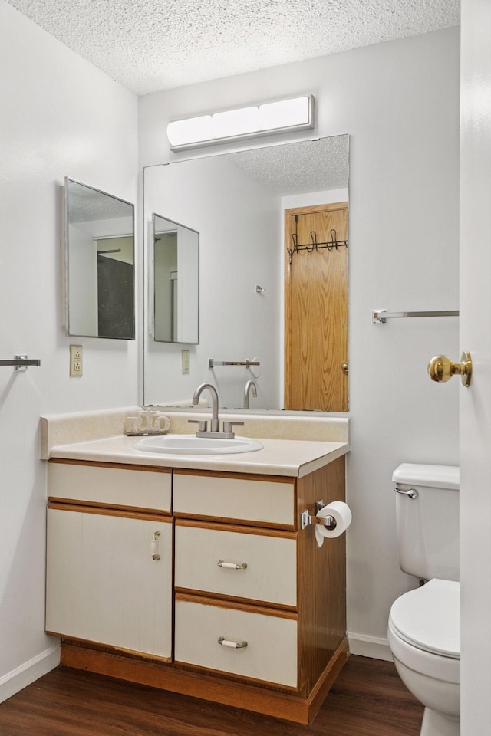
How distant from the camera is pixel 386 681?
6.97 ft

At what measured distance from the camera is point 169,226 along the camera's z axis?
8.84ft

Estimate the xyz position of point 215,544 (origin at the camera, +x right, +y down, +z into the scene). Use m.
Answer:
(-0.10, 0.58, 1.93)

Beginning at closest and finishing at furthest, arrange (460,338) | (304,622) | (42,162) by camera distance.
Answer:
(460,338), (304,622), (42,162)

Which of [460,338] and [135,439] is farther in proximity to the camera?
[135,439]

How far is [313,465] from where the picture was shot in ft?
6.30

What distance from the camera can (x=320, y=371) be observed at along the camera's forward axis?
2398mm

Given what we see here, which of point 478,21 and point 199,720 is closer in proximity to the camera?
point 478,21

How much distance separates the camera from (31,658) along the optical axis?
2129 millimetres

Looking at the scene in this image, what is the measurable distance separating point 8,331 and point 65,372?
0.32 m

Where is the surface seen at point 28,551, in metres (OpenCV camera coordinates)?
(-0.78, 0.66, 2.14)

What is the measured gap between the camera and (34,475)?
2172 millimetres

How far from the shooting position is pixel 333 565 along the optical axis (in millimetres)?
2180

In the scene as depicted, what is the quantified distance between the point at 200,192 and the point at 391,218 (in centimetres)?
86

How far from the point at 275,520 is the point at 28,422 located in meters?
0.96

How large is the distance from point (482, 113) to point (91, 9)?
6.15 ft

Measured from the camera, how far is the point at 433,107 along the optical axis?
223cm

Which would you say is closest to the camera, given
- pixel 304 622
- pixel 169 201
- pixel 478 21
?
pixel 478 21

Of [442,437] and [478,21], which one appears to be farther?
[442,437]

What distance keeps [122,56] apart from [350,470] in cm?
192

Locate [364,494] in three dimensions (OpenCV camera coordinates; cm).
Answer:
(47, 50, 233)

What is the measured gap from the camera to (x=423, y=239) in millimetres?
2248

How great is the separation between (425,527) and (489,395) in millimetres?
1460
